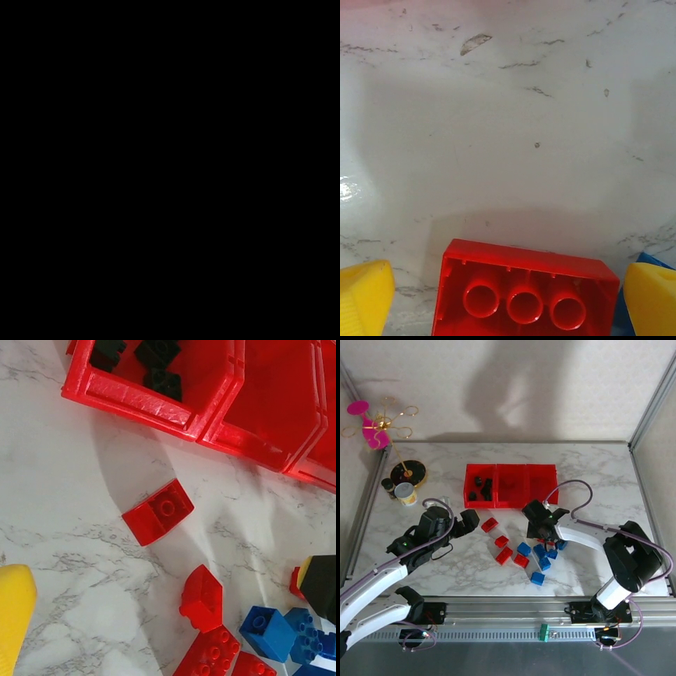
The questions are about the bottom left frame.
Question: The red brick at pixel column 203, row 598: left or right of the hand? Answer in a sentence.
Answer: Relative to my fingers, the red brick at pixel column 203, row 598 is on my right.

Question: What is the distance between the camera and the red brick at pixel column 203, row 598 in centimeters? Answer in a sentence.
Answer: The estimated depth of the red brick at pixel column 203, row 598 from the camera is 25.1cm.

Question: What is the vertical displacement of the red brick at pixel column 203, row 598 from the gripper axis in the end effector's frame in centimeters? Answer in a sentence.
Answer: To line the gripper up with the red brick at pixel column 203, row 598 in its own frame, it must move 13.0cm down.

